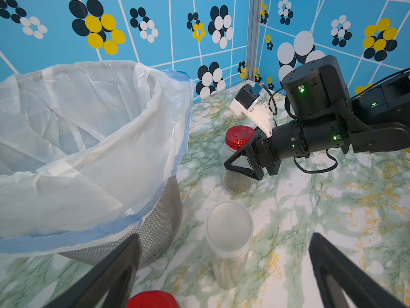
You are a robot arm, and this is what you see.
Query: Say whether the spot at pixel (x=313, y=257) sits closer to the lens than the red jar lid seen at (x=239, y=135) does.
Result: Yes
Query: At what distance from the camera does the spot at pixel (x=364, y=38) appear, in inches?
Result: Approximately 17.6 inches
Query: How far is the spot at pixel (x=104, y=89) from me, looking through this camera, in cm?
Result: Approximately 30.6 centimetres
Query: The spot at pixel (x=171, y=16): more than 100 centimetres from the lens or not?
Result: No
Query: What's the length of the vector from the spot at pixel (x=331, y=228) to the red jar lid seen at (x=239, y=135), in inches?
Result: Approximately 10.4 inches
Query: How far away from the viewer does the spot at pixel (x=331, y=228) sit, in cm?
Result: Approximately 34.3 centimetres
